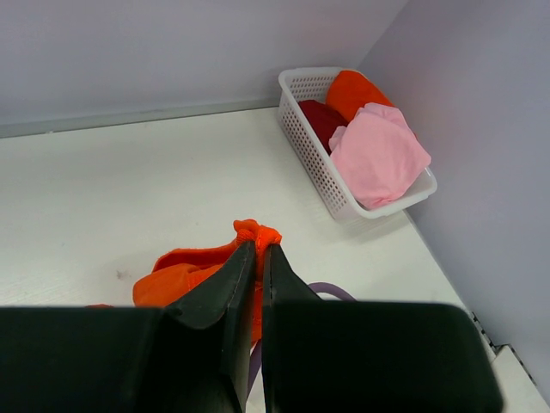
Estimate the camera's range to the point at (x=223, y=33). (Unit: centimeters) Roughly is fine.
56 centimeters
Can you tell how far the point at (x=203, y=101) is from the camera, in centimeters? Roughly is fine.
69 centimeters
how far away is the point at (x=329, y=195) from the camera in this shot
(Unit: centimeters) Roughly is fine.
66 centimeters
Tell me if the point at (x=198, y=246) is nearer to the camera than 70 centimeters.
Yes
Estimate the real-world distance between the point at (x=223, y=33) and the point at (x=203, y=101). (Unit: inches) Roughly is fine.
6 inches
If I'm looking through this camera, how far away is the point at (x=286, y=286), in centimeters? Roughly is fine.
9 centimeters
